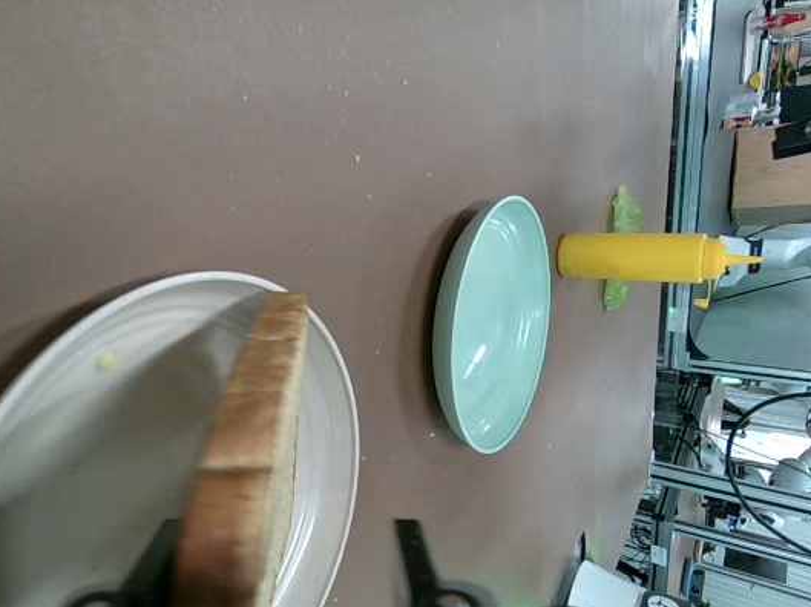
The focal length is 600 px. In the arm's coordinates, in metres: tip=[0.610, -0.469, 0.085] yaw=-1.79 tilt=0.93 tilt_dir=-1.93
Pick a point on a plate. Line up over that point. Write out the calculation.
Plate: at (66, 440)
Going straight down, the gripper lands at: (102, 465)
Offset right in the picture ~ -0.012 m
Offset up in the picture ~ 0.015 m
Picture right, in the arm's axes = (cos(yaw), sin(yaw)) = (cos(-1.79), sin(-1.79)) = (-0.217, -0.976)
Picture up, in the arm's axes = (-sin(yaw), cos(yaw)) = (0.976, -0.217)
Move = offset right * picture right + offset up * picture up = -0.012 * (-0.217, -0.976) + 0.015 * (0.976, -0.217) = (0.017, 0.008) m
Target = tip + move = (0.610, -0.469) + (0.017, 0.008) = (0.627, -0.461) m
Length of the move = sqrt(0.017**2 + 0.008**2) = 0.019 m
Already lined up (within 0.02 m)? 0.019 < 0.02, so yes
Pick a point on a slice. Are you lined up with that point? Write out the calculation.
Slice: at (250, 472)
Going straight down, the gripper lands at: (102, 465)
Offset right in the picture ~ -0.022 m, after correcting for the viewing angle (in raw pixels, the point is right of the landing spot)
Offset up in the picture ~ 0.034 m
Picture right, in the arm's axes = (cos(yaw), sin(yaw)) = (cos(-1.79), sin(-1.79)) = (-0.217, -0.976)
Picture up, in the arm's axes = (-sin(yaw), cos(yaw)) = (0.976, -0.217)
Move = offset right * picture right + offset up * picture up = -0.022 * (-0.217, -0.976) + 0.034 * (0.976, -0.217) = (0.038, 0.014) m
Target = tip + move = (0.610, -0.469) + (0.038, 0.014) = (0.648, -0.455) m
Length of the move = sqrt(0.038**2 + 0.014**2) = 0.040 m
Lined up (within 0.02 m)? 0.040 >= 0.02, so no
